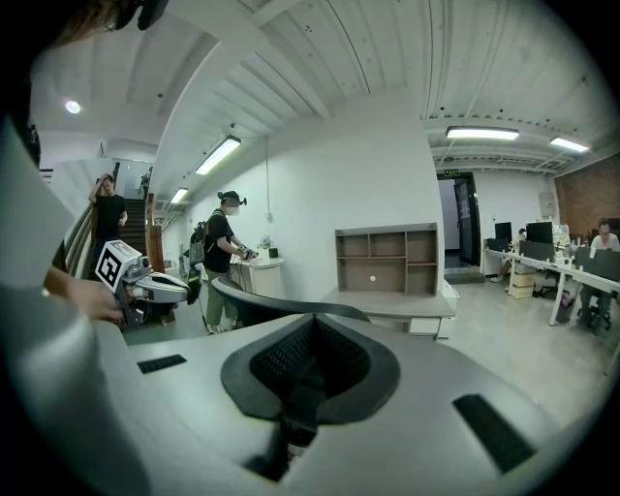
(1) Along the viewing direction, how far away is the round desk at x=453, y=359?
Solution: I don't see the round desk anywhere in the frame.
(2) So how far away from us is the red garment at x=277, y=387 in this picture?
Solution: This photo doesn't show any red garment.
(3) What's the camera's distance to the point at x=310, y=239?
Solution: In this image, the depth of the point at x=310, y=239 is roughly 1.75 meters.
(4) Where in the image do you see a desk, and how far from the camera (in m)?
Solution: x=387, y=300, 1.10 meters
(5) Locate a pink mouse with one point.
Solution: I can't answer that: there isn't a pink mouse in the photo.
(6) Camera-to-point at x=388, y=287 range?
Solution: The camera's distance to the point at x=388, y=287 comes out to 1.29 meters.
